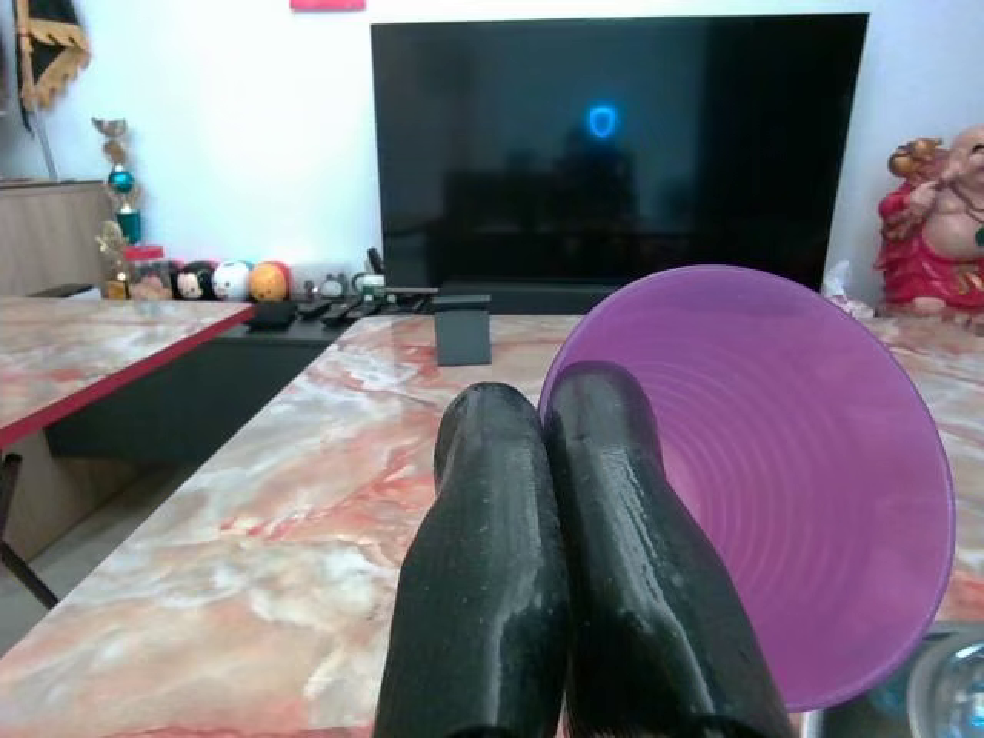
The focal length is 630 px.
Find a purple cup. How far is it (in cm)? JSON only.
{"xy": [804, 457], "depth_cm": 13.4}
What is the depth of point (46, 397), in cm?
67.8
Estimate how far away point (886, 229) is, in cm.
135.6
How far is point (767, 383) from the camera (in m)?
0.14
